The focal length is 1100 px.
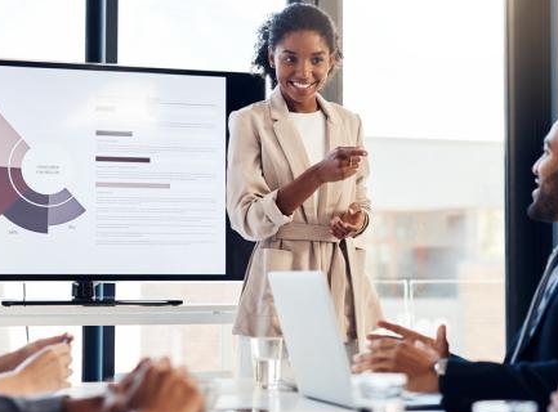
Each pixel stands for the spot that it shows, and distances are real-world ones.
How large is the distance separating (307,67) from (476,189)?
4.40 feet

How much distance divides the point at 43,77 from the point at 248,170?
0.87 m

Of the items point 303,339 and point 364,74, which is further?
point 364,74

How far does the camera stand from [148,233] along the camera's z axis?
3.73 metres

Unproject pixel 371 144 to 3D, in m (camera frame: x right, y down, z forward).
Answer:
(0.36, -0.24, 4.23)

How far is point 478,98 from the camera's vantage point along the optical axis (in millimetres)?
4402

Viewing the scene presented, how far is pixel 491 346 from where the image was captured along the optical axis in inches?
176

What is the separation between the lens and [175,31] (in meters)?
4.12

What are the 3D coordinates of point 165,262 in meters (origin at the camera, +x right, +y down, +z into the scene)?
(-0.38, 0.19, 3.75)

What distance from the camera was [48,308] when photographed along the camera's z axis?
352 centimetres

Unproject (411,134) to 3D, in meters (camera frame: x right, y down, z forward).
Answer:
(0.52, -0.28, 4.28)

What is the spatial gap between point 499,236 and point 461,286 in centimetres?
25

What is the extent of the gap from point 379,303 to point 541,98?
4.96 ft

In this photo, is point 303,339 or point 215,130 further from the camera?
point 215,130

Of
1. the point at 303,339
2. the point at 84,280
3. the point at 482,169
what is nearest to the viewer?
the point at 303,339

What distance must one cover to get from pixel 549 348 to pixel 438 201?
7.69ft

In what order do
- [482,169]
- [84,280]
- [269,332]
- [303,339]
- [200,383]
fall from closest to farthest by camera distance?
[200,383], [303,339], [269,332], [84,280], [482,169]

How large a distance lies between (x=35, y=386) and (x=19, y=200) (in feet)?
6.27

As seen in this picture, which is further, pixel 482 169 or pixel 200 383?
pixel 482 169

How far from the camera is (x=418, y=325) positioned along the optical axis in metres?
4.41

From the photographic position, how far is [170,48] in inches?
163

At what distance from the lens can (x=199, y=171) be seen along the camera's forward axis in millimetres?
3794

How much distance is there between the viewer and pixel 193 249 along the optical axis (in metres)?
3.77
